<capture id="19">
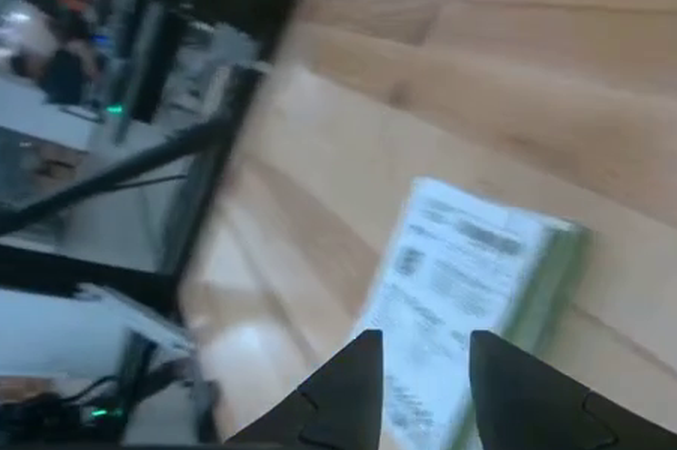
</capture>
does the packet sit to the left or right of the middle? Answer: Right
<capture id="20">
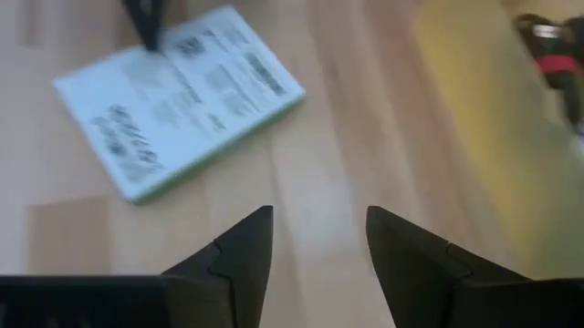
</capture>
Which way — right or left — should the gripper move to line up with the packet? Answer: Left
